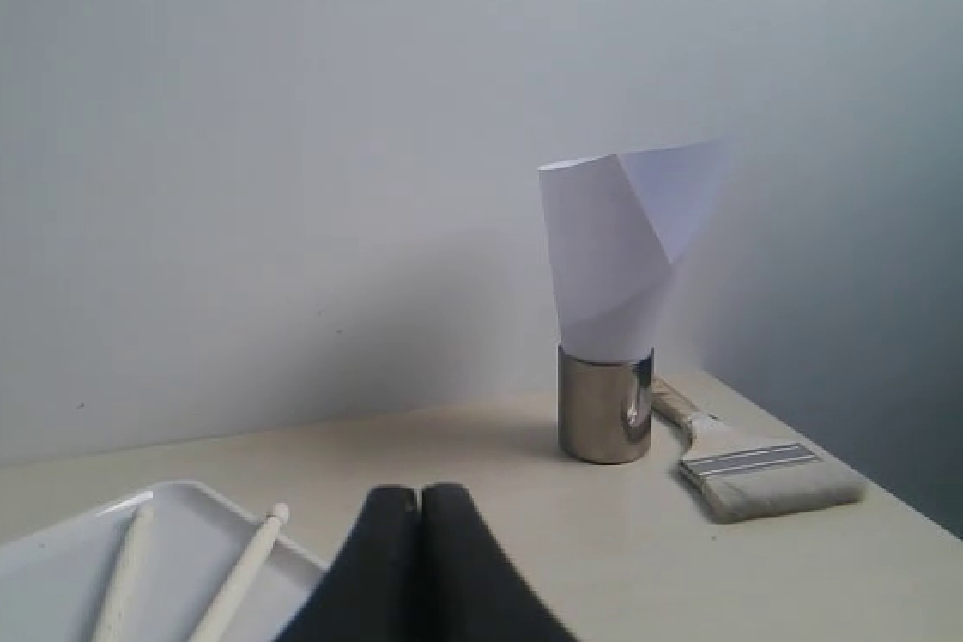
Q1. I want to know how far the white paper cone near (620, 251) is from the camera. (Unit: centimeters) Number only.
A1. 54.0

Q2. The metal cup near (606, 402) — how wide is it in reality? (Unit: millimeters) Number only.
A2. 67

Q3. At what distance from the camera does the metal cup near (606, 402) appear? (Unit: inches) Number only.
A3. 23.9

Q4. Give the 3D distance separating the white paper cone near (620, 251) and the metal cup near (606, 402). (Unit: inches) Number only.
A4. 4.8

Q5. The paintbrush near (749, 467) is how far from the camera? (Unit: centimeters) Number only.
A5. 58.3

